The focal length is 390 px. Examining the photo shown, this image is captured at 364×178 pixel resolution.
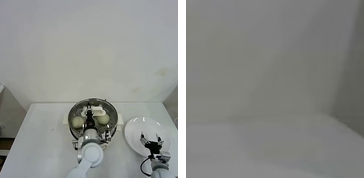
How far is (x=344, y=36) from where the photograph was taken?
655mm

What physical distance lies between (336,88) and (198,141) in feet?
0.852

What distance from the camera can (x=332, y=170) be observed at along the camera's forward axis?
1.544 ft

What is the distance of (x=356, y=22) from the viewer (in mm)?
657

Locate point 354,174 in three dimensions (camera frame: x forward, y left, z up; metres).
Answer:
(0.468, -0.089, -0.099)

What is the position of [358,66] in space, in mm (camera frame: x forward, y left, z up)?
(678, -132, 36)

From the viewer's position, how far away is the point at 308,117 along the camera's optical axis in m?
0.634

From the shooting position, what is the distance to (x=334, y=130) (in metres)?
0.592

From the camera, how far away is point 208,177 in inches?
15.50

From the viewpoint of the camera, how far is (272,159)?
1.600 feet

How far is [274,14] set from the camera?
23.59 inches

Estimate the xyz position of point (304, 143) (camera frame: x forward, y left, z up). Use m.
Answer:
(0.540, -0.038, -0.075)

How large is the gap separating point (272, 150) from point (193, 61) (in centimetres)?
17.6

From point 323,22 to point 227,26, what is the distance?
0.506 feet

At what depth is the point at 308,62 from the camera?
0.642 m

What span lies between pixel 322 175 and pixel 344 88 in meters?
0.248
